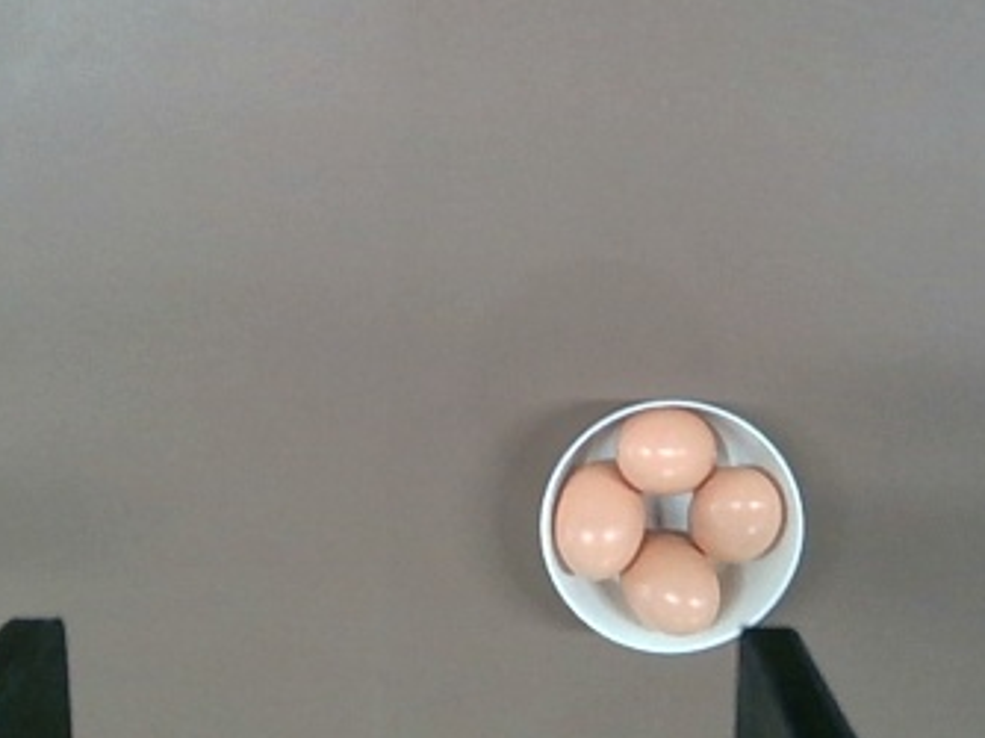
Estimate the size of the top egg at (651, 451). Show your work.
Physical span ~ 4.4 cm
Endpoints: (617, 451), (715, 451)
Span in pixels = 715 - 617 = 98 px
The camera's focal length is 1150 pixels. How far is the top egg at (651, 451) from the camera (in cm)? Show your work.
Distance from the camera = focal length * physical span / span in pixels = 1150 * 4.4 / 98 = 51.6 cm
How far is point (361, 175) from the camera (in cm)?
55.2
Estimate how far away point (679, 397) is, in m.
0.557
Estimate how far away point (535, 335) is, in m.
0.557
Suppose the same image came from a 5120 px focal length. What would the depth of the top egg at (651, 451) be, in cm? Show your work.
Distance from the camera = focal length * physical span / span in pixels = 5120 * 4.4 / 98 = 229.9 cm
